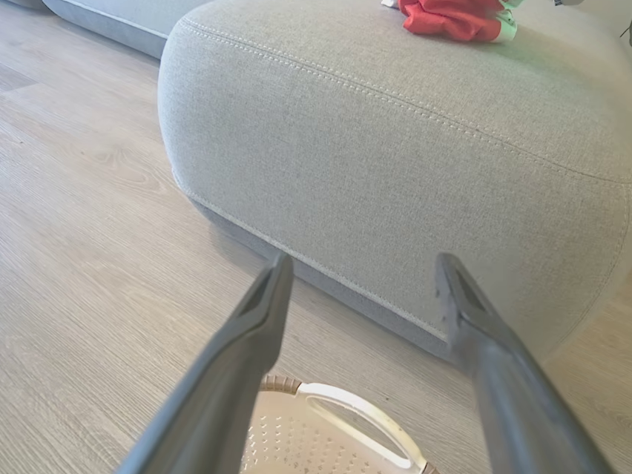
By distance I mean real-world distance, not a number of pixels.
1. Please give distance of the spot at pixel (33,411) from the spot at pixel (349,101).
Roughly 0.470 m
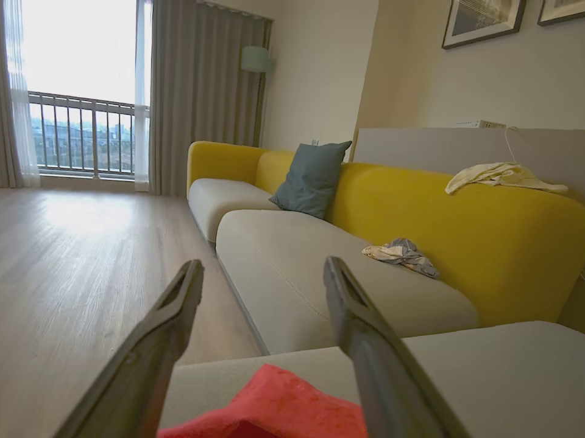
2. Please give distance of the spot at pixel (273,46) from the spot at pixel (3,303).
Roughly 3.227 m
